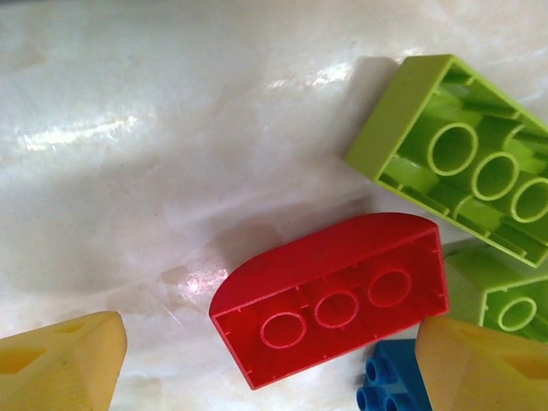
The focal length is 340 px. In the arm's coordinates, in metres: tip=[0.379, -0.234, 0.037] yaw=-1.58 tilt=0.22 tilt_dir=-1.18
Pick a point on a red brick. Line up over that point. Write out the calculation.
Red brick: pixel (330, 295)
Where the gripper would land: (271, 331)
Gap right in the picture ≈ 0.016 m
Gap up in the picture ≈ 0.010 m
Picture right, in the arm's axes = (cos(yaw), sin(yaw)) = (cos(-1.58), sin(-1.58)) = (-0.009, -1.000)
Picture up, in the arm's axes = (-sin(yaw), cos(yaw)) = (1.000, -0.009)
Move = gap right * picture right + gap up * picture up = 0.016 * (-0.009, -1.000) + 0.010 * (1.000, -0.009) = (0.010, -0.016) m
Target = tip + move = (0.379, -0.234) + (0.010, -0.016) = (0.389, -0.250) m
Distance to move = sqrt(0.010^2 + (-0.016)^2) = 0.019 m
Lined up before moving (within 0.02 m)? 0.019 < 0.02, so yes
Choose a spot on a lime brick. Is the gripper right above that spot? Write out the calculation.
Lime brick: pixel (462, 154)
Where the gripper would land: (271, 331)
Gap right in the picture ≈ 0.048 m
Gap up in the picture ≈ 0.048 m
Picture right, in the arm's axes = (cos(yaw), sin(yaw)) = (cos(-1.58), sin(-1.58)) = (-0.009, -1.000)
Picture up, in the arm's axes = (-sin(yaw), cos(yaw)) = (1.000, -0.009)
Move = gap right * picture right + gap up * picture up = 0.048 * (-0.009, -1.000) + 0.048 * (1.000, -0.009) = (0.048, -0.048) m
Target = tip + move = (0.379, -0.234) + (0.048, -0.048) = (0.427, -0.282) m
Distance to move = sqrt(0.048^2 + (-0.048)^2) = 0.068 m
Lined up (within 0.02 m)? 0.068 >= 0.02, so no
